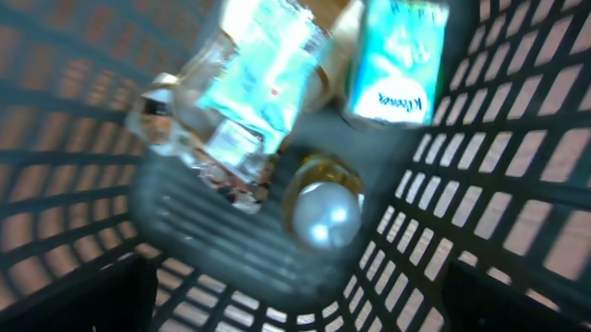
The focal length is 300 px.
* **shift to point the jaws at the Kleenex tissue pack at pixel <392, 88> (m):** 0.059 right, 0.035 up
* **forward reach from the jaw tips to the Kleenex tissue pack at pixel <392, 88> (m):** 0.114
